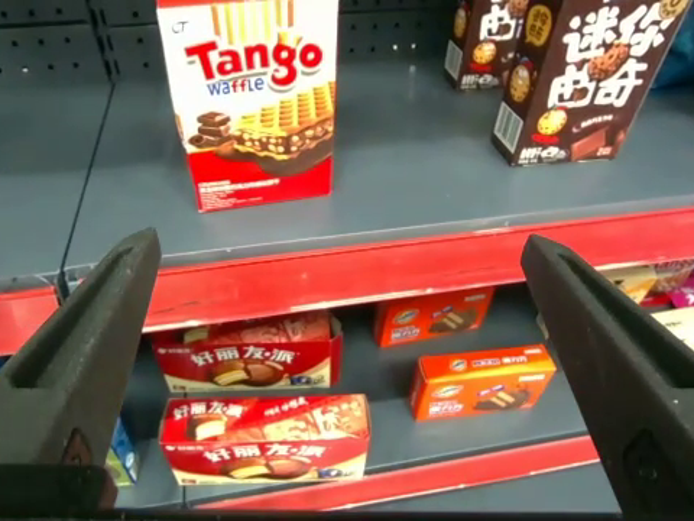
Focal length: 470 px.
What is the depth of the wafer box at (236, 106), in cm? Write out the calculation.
Real size ~ 9.9 cm
Edges: (172, 106), (336, 106)
Apparent size = 336 - 172 = 164 px
Distance = focal length * real size / apparent size = 470 * 9.9 / 164 = 28.4 cm
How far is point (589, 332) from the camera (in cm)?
9.2
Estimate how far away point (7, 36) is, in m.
0.431
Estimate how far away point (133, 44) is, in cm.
45.7
